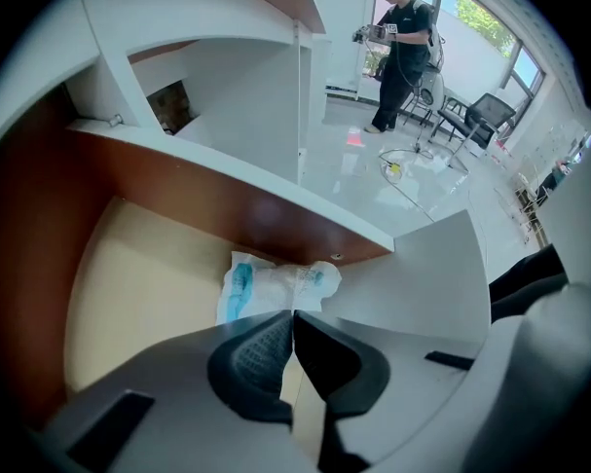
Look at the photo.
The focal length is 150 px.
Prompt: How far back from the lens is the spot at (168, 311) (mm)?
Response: 136

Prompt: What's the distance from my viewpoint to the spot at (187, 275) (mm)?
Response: 154

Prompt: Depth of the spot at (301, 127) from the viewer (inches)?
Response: 33.1

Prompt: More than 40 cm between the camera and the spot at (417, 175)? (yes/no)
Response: Yes

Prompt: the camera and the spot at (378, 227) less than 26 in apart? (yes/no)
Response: No

